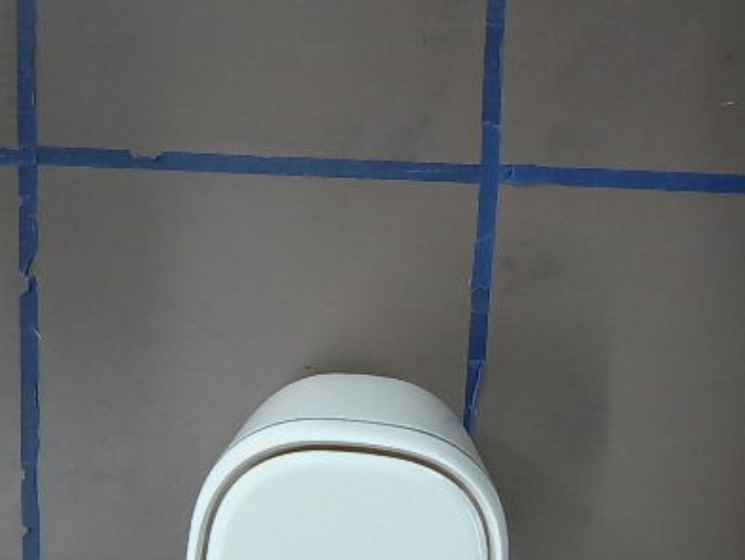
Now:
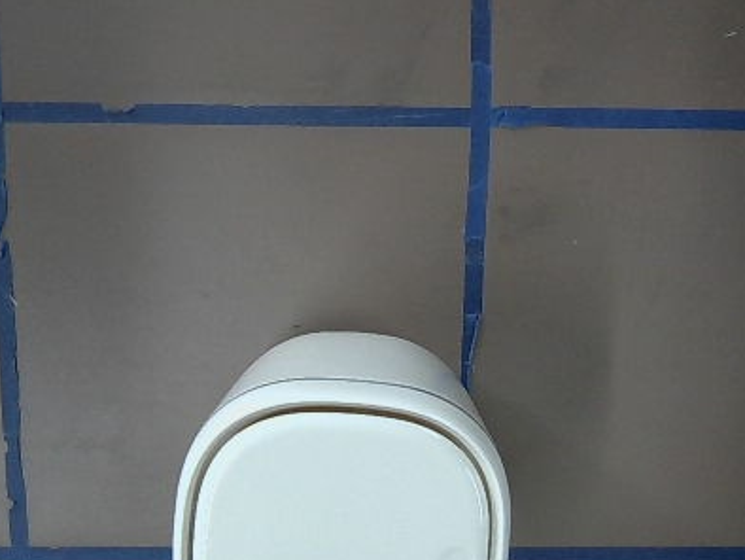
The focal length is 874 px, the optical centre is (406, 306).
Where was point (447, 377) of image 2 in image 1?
[451, 421]
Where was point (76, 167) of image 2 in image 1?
[104, 209]
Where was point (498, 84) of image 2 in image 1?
[506, 143]
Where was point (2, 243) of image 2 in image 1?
[30, 278]
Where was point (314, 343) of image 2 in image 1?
[325, 384]
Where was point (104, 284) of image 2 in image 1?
[125, 321]
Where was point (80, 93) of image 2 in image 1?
[111, 140]
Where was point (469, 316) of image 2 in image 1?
[473, 363]
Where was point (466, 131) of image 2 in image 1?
[475, 187]
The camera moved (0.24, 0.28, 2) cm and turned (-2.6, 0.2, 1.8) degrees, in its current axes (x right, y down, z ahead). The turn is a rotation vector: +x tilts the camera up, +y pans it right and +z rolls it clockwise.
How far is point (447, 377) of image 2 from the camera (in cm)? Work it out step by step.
Match in image 1: (451, 421)
Lens distortion: small
Corrected for the turn = (451, 421) rotated by (2.6, -0.2, -1.8) degrees = (451, 379)
Parallax in x = 451 − 447 = 4 px, too small to triangulate
Depth by eye ≈ 40.9 cm
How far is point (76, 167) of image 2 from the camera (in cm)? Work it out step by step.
Match in image 1: (104, 209)
Lens distortion: small
Corrected for the turn = (104, 209) rotated by (2.6, -0.2, -1.8) degrees = (95, 178)
Parallax in x = 95 − 76 = 19 px
Pixels from centre = 95 − 406 = -311 px
Depth = (focal length × move right − pixels from centre × move ahead) / parallax = (874 × 0.24 − (-311) × 2) / 19 = (209.76 − (-622)) / 19 = 831.76 / 19 = 43.8 cm
